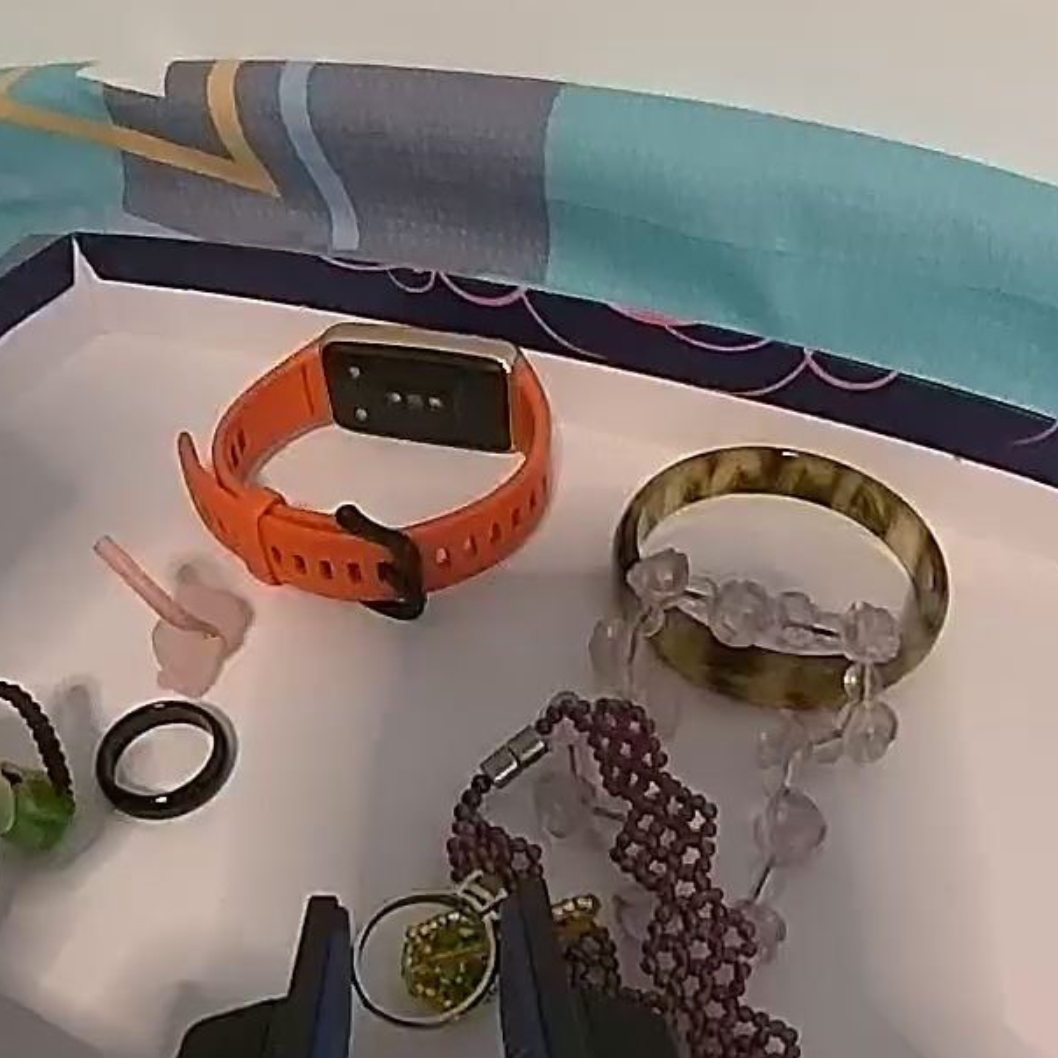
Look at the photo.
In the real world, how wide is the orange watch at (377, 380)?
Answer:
roughly 0.067 m
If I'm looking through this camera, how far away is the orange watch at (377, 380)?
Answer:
roughly 0.215 m
